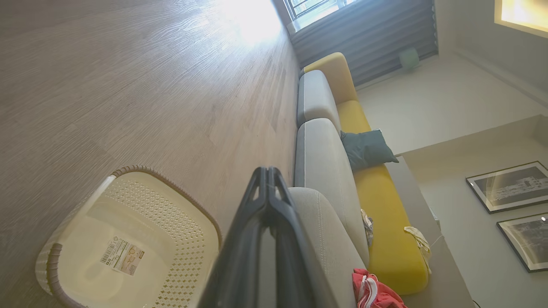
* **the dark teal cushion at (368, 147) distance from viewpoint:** 75.7 inches
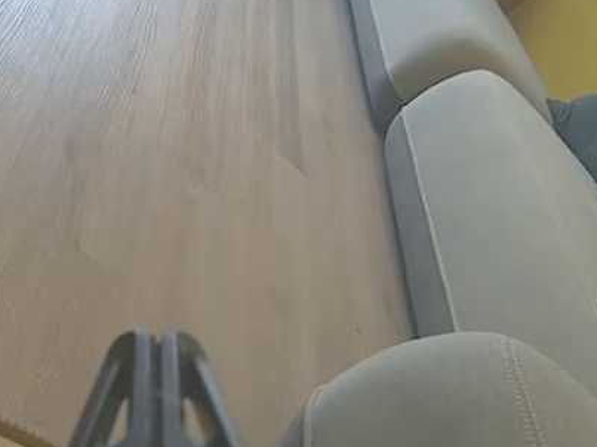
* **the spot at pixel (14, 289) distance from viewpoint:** 27.0 inches
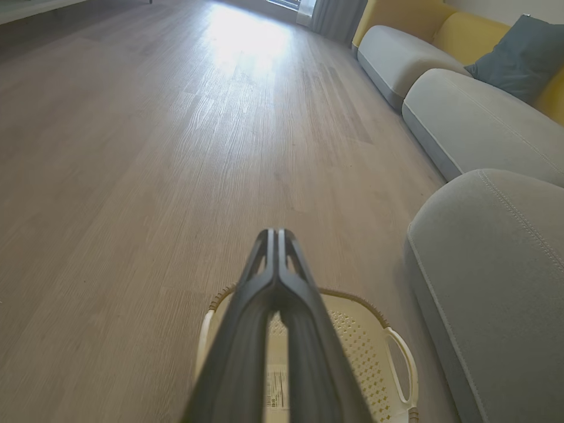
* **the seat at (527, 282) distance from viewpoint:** 16.9 inches
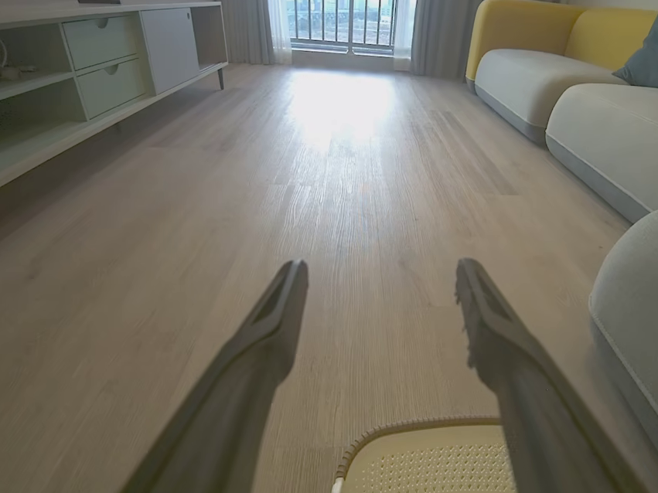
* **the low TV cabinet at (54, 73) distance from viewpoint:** 44.8 inches
